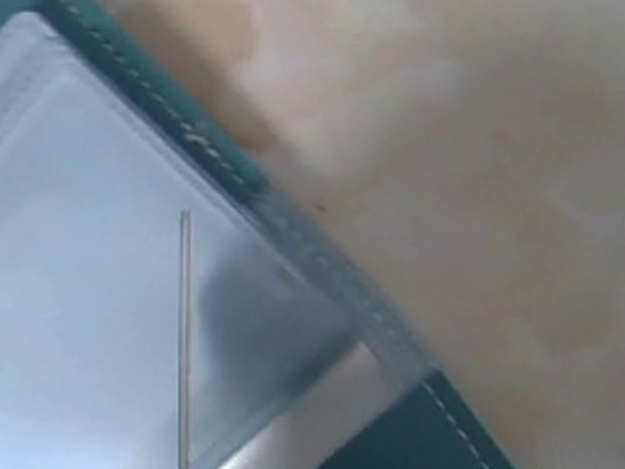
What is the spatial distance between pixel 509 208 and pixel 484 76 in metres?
0.020

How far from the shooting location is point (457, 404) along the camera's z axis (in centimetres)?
14.4

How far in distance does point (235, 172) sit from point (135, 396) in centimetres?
3.8

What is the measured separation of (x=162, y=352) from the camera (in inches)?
5.70

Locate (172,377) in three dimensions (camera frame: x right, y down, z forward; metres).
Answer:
(-0.021, 0.022, 0.145)

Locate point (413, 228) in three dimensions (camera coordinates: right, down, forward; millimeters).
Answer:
(15, -1, 154)

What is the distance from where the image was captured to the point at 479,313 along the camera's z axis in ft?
0.496

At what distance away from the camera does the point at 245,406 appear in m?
0.145

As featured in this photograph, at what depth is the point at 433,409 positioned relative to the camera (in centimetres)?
14.3

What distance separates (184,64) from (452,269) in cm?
5.6

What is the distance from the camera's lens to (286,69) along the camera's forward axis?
0.522 ft

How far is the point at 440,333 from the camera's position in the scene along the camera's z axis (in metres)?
0.152

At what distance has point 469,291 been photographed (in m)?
0.151

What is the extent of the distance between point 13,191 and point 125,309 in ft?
0.086

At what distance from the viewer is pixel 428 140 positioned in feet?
0.504

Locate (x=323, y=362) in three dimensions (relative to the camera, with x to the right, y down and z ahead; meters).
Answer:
(0.001, 0.019, 0.145)

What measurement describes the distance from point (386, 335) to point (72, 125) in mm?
58

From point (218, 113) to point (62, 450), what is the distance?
6.1 cm
